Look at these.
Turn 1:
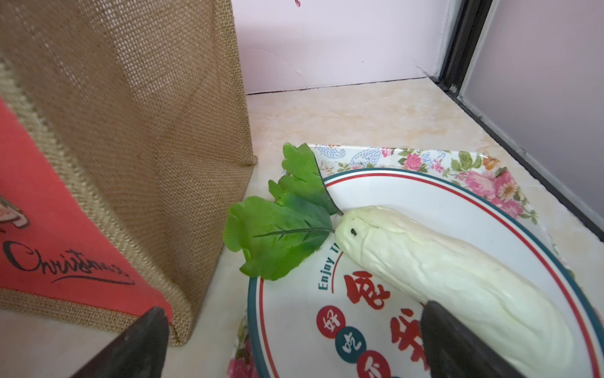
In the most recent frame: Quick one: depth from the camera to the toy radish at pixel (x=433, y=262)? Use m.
0.161 m

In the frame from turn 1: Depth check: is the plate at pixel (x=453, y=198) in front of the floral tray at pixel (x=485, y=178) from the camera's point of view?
Yes

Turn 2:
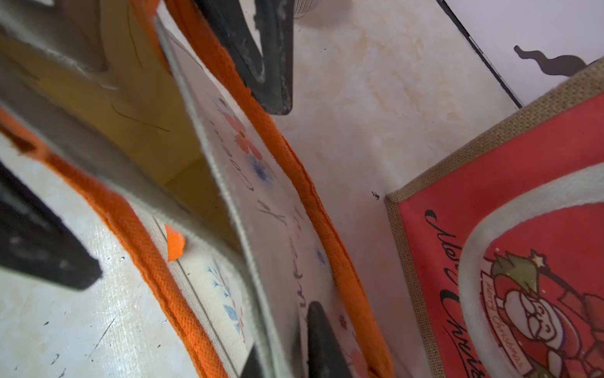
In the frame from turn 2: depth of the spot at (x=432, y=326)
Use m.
0.290 m

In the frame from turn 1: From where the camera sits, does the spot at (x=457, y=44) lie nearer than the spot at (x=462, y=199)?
No

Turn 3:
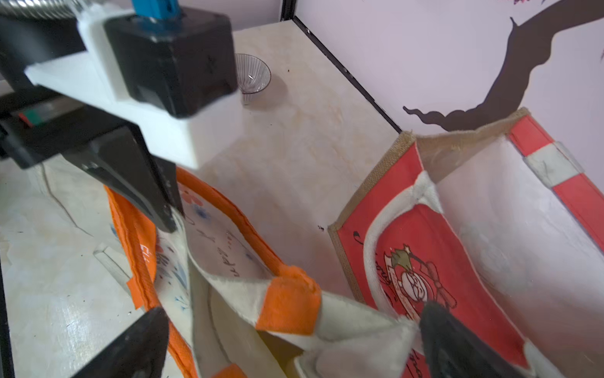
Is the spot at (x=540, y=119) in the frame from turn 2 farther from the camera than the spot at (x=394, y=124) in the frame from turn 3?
No

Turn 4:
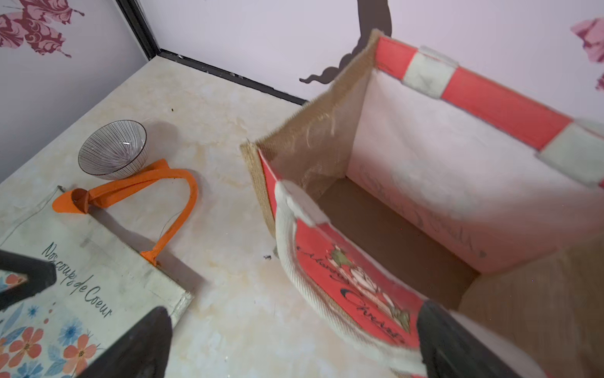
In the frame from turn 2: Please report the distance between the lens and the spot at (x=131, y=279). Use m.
0.265 m

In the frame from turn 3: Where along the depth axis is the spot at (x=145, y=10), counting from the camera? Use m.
0.076 m

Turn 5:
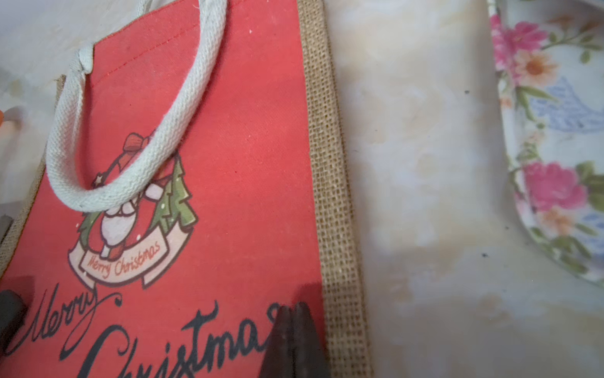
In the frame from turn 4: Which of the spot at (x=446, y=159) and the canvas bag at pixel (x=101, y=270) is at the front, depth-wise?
The spot at (x=446, y=159)

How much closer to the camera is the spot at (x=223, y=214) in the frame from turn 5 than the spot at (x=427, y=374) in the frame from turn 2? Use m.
0.160 m

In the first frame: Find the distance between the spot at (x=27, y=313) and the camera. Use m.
0.198 m

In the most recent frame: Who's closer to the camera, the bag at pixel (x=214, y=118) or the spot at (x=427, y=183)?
The spot at (x=427, y=183)

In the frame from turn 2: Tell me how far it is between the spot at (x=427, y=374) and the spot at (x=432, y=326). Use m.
0.043 m

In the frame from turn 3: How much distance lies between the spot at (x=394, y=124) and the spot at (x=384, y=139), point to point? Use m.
0.083 m

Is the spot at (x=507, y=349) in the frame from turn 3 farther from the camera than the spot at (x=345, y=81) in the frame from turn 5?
Yes

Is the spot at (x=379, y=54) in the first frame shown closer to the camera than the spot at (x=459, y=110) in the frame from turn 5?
No

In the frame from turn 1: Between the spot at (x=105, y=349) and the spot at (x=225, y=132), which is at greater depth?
The spot at (x=225, y=132)

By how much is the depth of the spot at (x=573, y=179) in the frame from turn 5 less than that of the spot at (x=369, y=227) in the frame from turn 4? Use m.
0.327 m

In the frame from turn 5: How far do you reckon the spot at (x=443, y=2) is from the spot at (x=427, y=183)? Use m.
0.094 m

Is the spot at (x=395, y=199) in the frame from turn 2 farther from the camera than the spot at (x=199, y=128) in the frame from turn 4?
No

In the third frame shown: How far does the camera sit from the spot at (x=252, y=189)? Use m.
0.461 m

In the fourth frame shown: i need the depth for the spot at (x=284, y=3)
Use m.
0.442 m

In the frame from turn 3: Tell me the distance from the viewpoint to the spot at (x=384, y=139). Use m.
0.584 m

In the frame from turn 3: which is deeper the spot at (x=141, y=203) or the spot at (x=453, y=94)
The spot at (x=453, y=94)

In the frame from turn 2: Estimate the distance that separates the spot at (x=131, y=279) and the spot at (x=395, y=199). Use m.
0.303 m

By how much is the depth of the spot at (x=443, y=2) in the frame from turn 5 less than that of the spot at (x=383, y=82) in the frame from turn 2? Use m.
0.260 m

